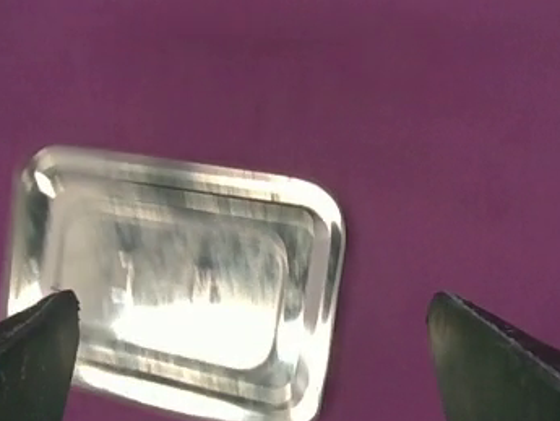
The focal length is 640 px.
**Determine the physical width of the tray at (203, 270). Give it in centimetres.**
around 16.9cm

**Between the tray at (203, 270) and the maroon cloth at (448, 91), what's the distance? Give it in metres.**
around 0.192m

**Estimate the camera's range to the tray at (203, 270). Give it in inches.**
around 16.9in

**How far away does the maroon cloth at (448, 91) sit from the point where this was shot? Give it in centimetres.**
around 37.5cm

